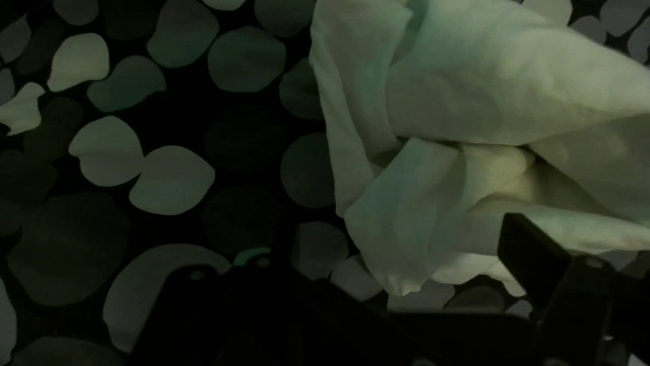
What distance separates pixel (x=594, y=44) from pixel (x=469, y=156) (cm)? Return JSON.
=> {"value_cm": 7.3}
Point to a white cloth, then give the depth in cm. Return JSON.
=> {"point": [467, 122], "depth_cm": 19.1}
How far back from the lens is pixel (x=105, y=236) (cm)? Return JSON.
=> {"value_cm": 25.0}
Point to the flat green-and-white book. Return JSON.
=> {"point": null}
